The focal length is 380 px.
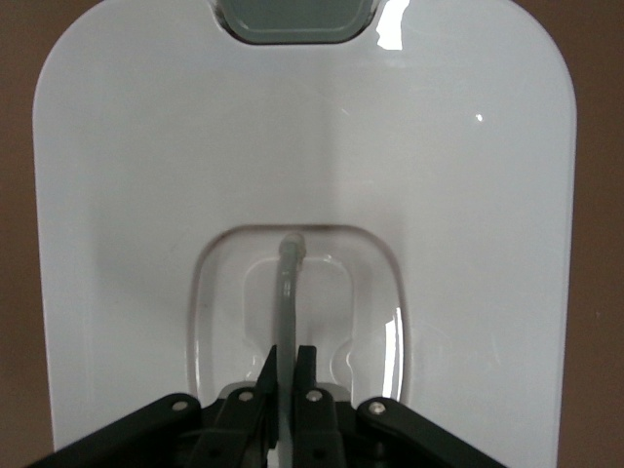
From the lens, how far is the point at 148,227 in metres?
0.165

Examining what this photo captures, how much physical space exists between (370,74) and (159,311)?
0.449 ft

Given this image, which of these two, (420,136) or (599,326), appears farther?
(599,326)

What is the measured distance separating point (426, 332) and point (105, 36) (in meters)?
0.183

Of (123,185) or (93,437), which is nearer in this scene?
(93,437)

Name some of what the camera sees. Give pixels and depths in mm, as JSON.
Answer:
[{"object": "thin grey handle", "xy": [288, 293], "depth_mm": 152}]

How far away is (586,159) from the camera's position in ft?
1.128

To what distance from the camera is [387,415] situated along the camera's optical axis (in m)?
0.106

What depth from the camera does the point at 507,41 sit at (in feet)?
0.490

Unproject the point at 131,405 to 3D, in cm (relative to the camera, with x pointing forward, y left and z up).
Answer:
(17.4, 8.5, -7.8)

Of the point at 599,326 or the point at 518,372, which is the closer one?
the point at 518,372

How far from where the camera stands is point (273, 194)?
161 mm

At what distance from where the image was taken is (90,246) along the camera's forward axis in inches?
6.52

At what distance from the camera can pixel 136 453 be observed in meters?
0.095

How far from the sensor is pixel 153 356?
0.170 metres

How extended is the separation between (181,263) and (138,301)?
0.026 meters

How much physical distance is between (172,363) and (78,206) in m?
0.081

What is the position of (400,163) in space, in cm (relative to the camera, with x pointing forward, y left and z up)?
(15.8, -3.6, 3.1)
